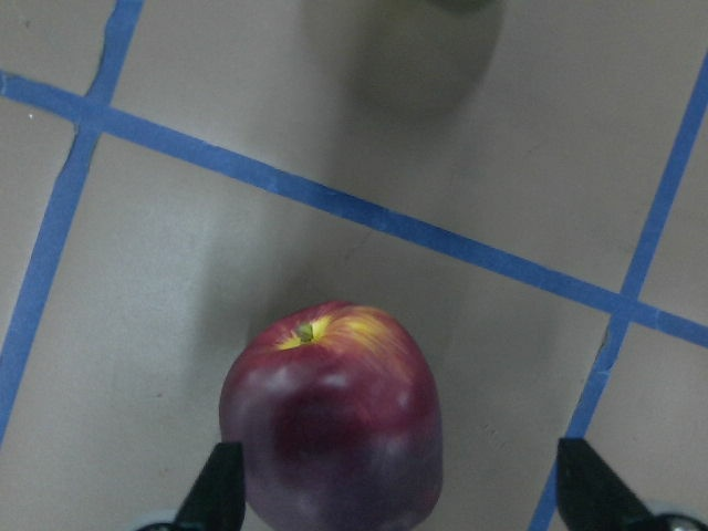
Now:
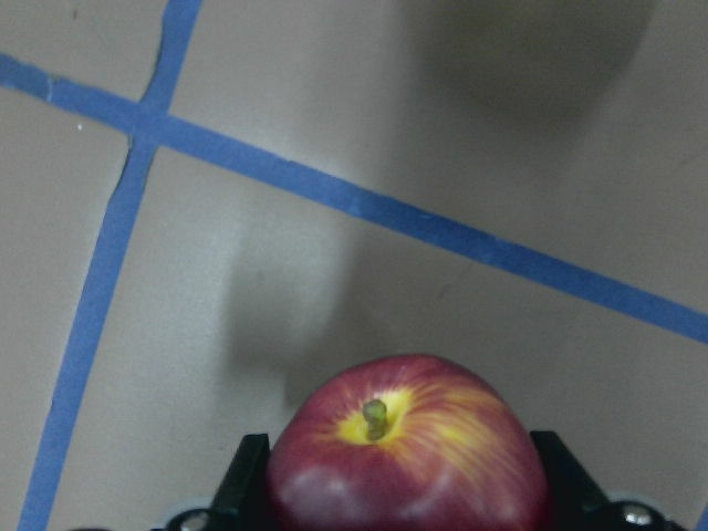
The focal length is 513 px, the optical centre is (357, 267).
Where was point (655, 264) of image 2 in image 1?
[514, 232]
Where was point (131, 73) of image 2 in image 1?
[78, 68]
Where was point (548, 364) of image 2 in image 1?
[434, 314]
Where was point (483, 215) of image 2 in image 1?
[379, 191]
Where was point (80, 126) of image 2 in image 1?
[31, 115]
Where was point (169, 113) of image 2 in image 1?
[111, 106]
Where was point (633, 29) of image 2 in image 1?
[489, 47]
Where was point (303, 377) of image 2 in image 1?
[231, 330]
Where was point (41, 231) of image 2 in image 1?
out of view
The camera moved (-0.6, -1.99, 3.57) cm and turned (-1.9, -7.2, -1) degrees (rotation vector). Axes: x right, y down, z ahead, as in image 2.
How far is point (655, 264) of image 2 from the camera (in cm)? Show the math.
Match in image 1: (514, 232)
Lens distortion: small
Without the rotation = (514, 232) rotated by (1.9, 7.2, 1) degrees = (589, 216)
Shift in x = 589 - 655 = -66 px
Pixels from centre = 589 - 357 = 232 px
Depth = (focal length * move right - pixels from centre * move ahead) / shift = (513 * (-0.6) - 232 * 3.57) / (-66) = (-307.8 - 828.24) / (-66) = -1136.04 / (-66) = 17.2 cm
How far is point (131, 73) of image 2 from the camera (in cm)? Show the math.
Match in image 1: (78, 68)
Lens distortion: small
Without the rotation = (78, 68) rotated by (1.9, 7.2, 1) degrees = (157, 56)
Shift in x = 157 - 131 = 26 px
Pixels from centre = 157 - 357 = -200 px
Depth = (focal length * move right - pixels from centre * move ahead) / shift = (513 * (-0.6) - (-200) * 3.57) / 26 = (-307.8 - (-714)) / 26 = 406.2 / 26 = 15.6 cm
